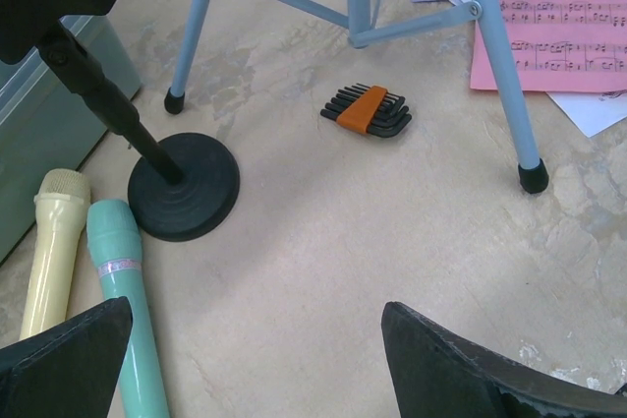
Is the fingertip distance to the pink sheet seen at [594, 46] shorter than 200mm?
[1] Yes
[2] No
2
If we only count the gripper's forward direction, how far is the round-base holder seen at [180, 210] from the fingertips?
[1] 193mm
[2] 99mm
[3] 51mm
1
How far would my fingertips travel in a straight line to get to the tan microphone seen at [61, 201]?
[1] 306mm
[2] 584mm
1
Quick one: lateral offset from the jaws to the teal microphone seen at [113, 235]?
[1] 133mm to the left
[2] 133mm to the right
1
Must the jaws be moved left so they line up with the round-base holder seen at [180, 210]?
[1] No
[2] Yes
2
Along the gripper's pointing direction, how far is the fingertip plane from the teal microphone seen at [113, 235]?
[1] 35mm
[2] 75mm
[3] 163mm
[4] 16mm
3
